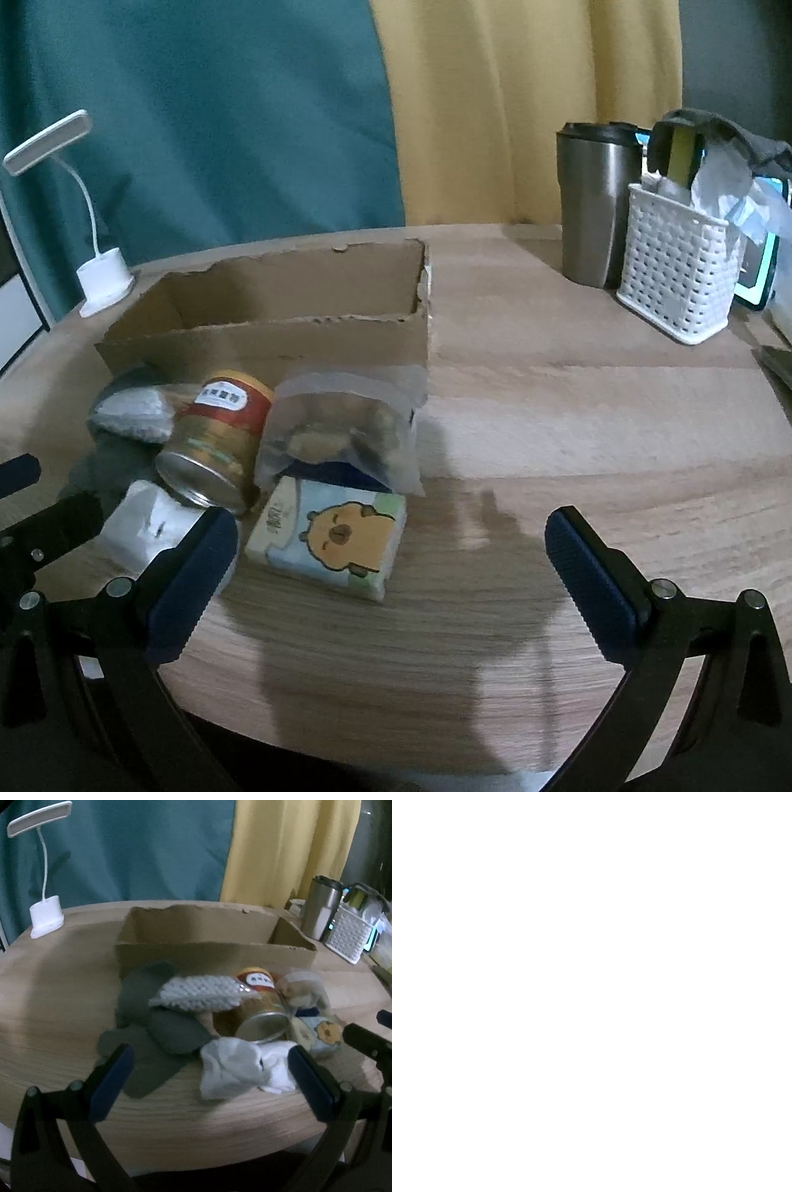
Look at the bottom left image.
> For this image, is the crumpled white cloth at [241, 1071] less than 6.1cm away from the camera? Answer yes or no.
No.
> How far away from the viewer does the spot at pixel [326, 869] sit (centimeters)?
40cm.
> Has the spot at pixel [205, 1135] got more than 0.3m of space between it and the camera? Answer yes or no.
No.
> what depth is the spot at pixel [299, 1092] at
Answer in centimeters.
14cm.
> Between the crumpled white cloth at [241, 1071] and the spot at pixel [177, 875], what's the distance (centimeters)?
52cm.
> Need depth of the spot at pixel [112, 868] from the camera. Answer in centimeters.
39cm.
